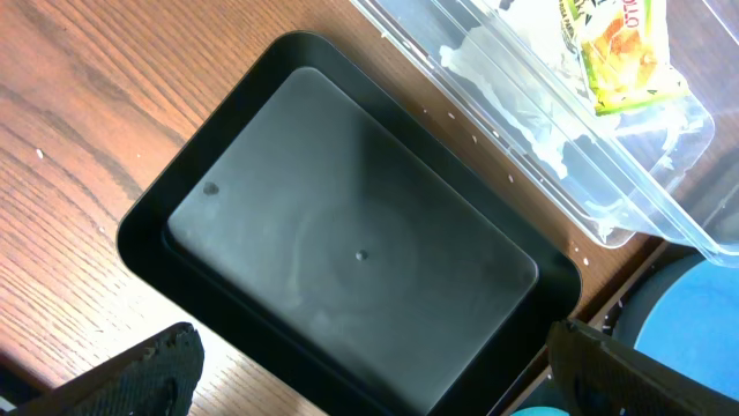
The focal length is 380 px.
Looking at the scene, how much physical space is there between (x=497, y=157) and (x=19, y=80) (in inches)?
13.39

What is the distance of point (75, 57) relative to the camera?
0.25 meters

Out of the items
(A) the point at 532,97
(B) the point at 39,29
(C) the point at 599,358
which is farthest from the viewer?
(B) the point at 39,29

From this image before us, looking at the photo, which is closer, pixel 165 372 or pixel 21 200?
pixel 165 372

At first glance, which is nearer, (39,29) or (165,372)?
(165,372)

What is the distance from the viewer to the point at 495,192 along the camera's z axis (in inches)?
10.80

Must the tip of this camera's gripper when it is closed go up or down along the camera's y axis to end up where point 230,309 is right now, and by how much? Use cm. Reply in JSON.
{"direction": "down", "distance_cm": 3.8}

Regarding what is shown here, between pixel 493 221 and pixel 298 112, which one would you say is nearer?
pixel 298 112

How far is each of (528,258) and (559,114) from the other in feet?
0.43

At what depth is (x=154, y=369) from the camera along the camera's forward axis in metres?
0.08

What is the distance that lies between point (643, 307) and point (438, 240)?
0.17m

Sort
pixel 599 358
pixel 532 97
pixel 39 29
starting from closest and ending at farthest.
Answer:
pixel 599 358
pixel 532 97
pixel 39 29

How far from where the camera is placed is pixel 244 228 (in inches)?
10.72

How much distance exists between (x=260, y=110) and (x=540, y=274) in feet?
0.82

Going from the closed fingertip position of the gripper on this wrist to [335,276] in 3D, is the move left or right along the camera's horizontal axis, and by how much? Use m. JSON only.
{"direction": "left", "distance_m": 0.027}

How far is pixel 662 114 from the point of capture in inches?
11.74

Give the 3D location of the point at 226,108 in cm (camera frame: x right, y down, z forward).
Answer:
(-9.2, -6.3, 23.5)

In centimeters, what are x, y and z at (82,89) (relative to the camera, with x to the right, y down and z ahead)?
(-19.9, -8.2, 25.5)

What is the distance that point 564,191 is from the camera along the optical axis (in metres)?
0.29

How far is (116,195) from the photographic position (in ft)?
0.86

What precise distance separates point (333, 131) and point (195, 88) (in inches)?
3.97

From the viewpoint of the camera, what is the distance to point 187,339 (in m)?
0.09

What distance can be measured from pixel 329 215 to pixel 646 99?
233mm

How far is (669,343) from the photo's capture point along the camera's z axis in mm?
315

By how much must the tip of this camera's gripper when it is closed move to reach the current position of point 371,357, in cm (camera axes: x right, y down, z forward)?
(0.0, 8.2, 19.5)

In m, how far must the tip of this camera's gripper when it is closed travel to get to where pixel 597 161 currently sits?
0.19

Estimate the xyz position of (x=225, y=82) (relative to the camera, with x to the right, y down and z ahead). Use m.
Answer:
(-0.104, -0.089, 0.265)
